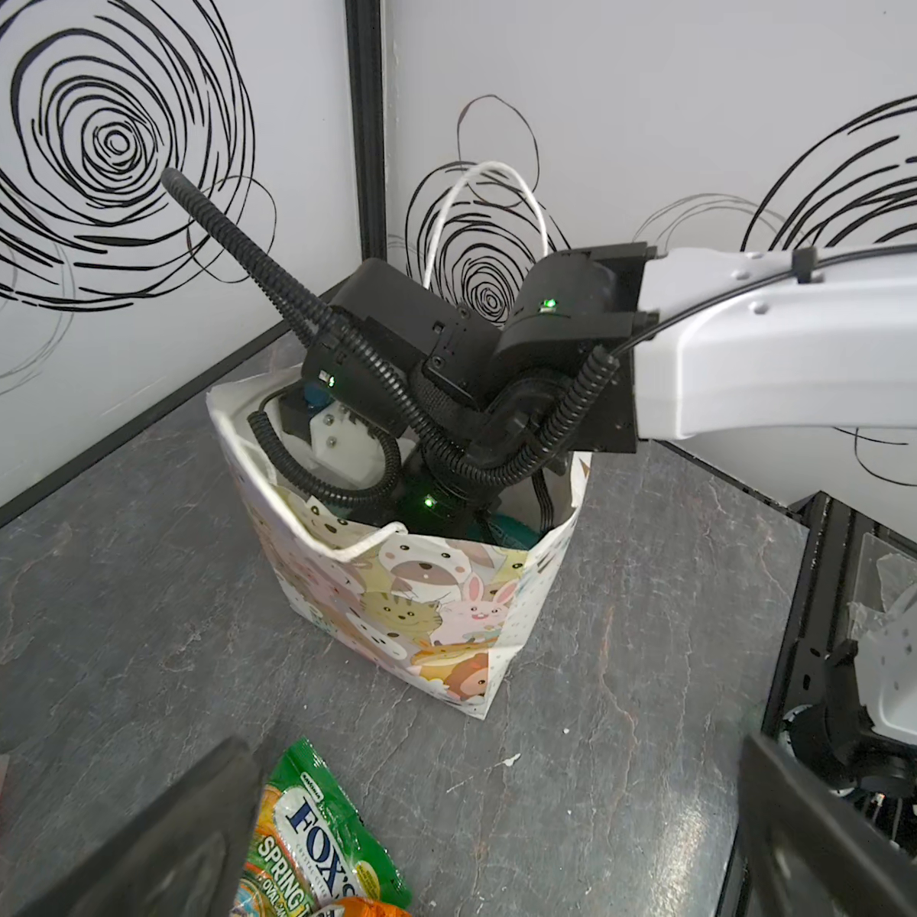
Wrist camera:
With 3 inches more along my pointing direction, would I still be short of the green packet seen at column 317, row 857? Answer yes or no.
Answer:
yes
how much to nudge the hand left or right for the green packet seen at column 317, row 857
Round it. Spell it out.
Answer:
left by five inches
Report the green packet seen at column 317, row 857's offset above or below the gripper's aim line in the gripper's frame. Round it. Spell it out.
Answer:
down by twelve inches
